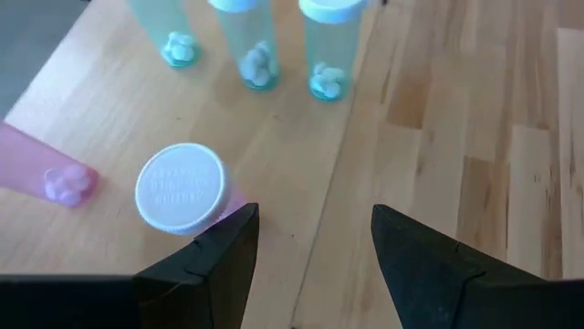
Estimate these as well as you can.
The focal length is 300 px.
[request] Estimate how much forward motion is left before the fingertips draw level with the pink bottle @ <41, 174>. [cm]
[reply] I'd say 2.1 centimeters.
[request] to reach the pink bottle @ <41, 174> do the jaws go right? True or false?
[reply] False
